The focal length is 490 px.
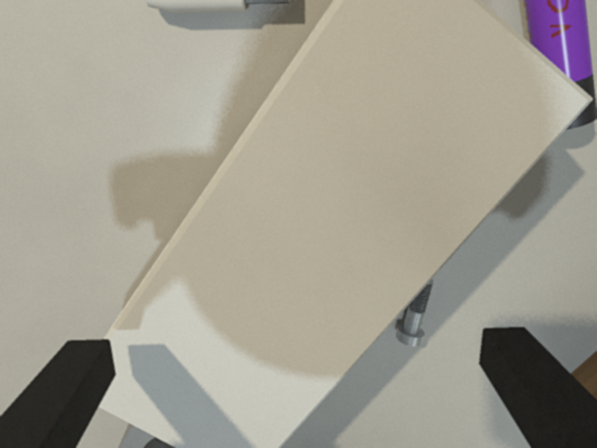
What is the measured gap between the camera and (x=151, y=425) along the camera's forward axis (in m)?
0.132

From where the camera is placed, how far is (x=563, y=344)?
17.6cm

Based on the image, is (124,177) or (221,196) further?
(124,177)

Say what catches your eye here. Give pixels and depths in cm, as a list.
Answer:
- battery [564,44]: 12.8 cm
- block [332,217]: 11.2 cm
- bolt [414,319]: 16.3 cm

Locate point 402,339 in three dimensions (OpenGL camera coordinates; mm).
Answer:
(35, -39, -165)

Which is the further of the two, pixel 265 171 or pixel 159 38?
pixel 159 38

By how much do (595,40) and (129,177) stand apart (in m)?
0.145

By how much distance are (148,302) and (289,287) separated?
35 mm

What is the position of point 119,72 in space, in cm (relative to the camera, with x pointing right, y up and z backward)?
(-5.2, 4.4, -14.2)

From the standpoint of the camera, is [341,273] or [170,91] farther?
[170,91]

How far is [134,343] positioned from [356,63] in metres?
0.086

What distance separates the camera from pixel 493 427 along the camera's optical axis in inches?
7.40

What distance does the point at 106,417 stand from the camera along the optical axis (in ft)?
0.605

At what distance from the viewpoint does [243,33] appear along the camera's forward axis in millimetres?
139

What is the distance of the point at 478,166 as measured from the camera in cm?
10.9

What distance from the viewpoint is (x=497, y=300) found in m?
0.169

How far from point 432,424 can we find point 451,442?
0.012 m

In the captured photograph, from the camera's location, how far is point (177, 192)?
0.155 metres
